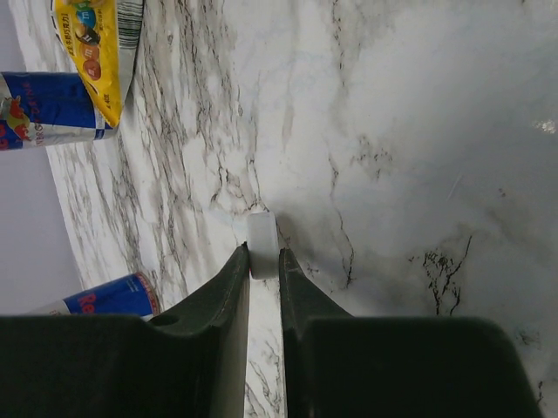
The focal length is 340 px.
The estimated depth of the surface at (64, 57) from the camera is 335 mm.
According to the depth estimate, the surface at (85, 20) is 196 mm from the camera.
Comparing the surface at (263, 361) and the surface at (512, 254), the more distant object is the surface at (263, 361).
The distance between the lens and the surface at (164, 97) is 211 mm.
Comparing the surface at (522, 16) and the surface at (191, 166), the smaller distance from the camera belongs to the surface at (522, 16).
